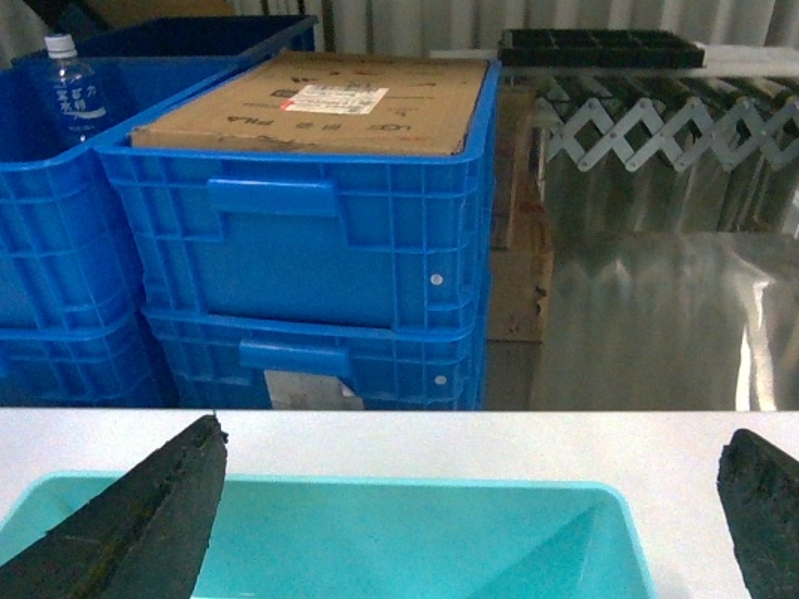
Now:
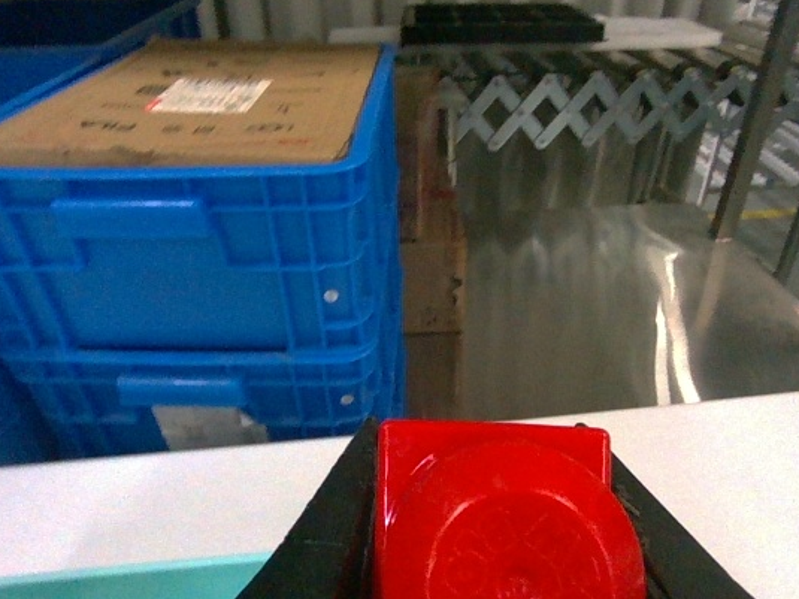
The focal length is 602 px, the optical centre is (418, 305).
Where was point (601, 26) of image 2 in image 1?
[700, 52]
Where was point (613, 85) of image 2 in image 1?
[709, 112]
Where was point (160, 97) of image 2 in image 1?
[292, 99]
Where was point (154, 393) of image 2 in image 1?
[270, 358]
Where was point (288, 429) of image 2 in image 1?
[384, 403]
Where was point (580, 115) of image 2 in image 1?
[673, 140]
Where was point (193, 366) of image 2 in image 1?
[307, 336]
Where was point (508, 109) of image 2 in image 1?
[600, 131]
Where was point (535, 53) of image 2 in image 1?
[631, 77]
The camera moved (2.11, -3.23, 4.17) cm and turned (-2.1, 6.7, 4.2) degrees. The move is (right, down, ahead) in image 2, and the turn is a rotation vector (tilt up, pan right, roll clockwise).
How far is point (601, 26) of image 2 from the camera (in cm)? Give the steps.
Same point in image 1: (700, 52)
Lens distortion: small
Without the rotation = (700, 52) rotated by (2.1, -6.7, -4.2) degrees = (603, 21)
Disparity in y = 21 - 26 = -5 px, too small to triangulate
Estimated depth ≈ 136.1 cm
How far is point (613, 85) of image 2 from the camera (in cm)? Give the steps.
Same point in image 1: (709, 112)
Lens distortion: small
Without the rotation = (709, 112) rotated by (2.1, -6.7, -4.2) degrees = (615, 79)
Disparity in y = 79 - 85 = -6 px, too small to triangulate
Estimated depth ≈ 133.5 cm
